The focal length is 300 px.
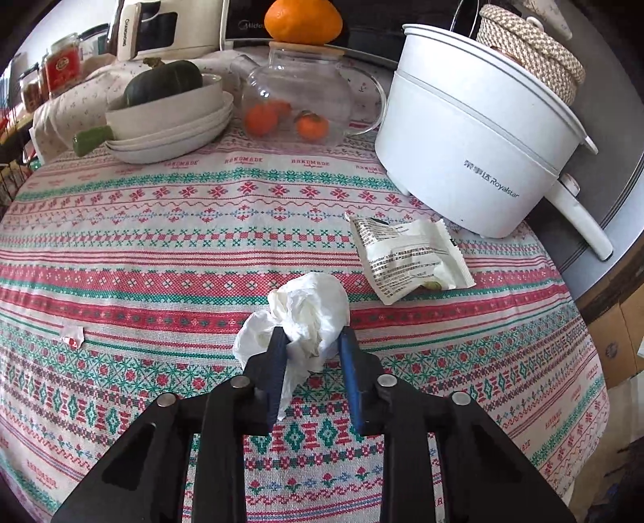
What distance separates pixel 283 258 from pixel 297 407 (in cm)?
9.9

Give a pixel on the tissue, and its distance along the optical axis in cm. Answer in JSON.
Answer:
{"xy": [310, 309], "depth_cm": 10.7}

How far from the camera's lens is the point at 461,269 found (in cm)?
18.4

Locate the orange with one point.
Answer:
(304, 20)

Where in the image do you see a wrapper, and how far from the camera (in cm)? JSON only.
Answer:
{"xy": [410, 257], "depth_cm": 17.1}

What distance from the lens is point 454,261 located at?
7.31 inches

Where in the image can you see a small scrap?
(72,336)

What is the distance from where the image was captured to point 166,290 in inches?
5.65

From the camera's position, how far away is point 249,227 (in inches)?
7.25

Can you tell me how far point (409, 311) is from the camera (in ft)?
0.55

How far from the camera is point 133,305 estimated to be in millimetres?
132

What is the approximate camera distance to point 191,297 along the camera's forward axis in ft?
0.47

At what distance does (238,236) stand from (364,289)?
0.10 metres

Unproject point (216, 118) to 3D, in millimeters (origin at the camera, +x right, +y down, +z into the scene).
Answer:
(-108, -167, 219)

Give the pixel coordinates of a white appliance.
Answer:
[133,31]

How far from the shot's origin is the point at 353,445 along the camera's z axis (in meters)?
0.11

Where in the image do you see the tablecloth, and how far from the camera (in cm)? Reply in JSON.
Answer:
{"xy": [160, 250], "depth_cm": 15.9}

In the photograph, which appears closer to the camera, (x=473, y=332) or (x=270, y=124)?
(x=473, y=332)

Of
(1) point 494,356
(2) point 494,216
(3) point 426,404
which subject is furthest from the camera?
(2) point 494,216

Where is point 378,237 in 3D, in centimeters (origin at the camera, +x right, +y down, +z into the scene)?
(4.5, -2.4, 17.5)

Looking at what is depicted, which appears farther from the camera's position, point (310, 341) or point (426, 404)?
point (310, 341)

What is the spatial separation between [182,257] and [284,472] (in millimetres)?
151
